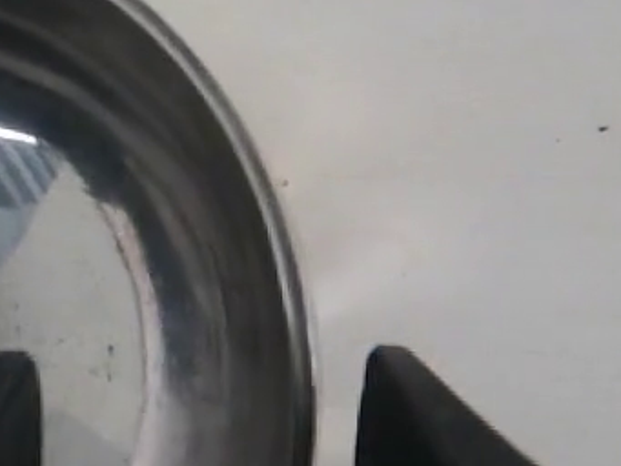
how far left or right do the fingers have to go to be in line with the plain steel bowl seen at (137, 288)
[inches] 0.4 inches left
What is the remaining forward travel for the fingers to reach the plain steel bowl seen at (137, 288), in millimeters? 37 millimeters
